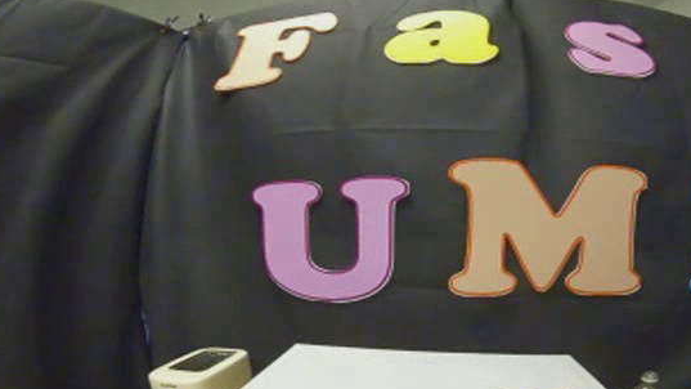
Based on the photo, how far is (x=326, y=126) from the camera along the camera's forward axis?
0.82 m

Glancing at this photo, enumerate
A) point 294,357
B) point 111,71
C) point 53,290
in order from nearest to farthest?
point 294,357 → point 53,290 → point 111,71

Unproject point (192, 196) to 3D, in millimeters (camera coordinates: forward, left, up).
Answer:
(874, 339, 11)

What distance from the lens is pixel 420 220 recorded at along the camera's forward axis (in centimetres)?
71.8

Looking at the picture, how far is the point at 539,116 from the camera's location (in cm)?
70.7

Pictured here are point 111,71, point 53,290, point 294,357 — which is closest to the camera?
point 294,357

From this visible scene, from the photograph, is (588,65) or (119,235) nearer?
(588,65)

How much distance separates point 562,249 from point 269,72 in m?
0.72

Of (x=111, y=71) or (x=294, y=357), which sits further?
(x=111, y=71)

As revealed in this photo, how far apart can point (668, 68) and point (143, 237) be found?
117.5 centimetres

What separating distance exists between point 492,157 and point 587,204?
196mm

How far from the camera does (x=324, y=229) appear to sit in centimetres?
77.7

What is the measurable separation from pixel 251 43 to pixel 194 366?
0.80m

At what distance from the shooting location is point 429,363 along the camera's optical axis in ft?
1.61

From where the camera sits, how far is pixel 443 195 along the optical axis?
0.72 m

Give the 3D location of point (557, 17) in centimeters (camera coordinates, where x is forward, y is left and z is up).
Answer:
(71.1, -40.9, 46.0)

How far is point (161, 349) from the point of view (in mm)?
816

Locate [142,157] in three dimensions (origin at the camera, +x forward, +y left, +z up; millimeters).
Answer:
(905, 484, 128)

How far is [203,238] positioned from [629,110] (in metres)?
0.90

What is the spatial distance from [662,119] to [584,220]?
0.919 feet

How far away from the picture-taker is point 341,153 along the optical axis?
796 mm

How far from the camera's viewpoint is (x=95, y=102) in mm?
778
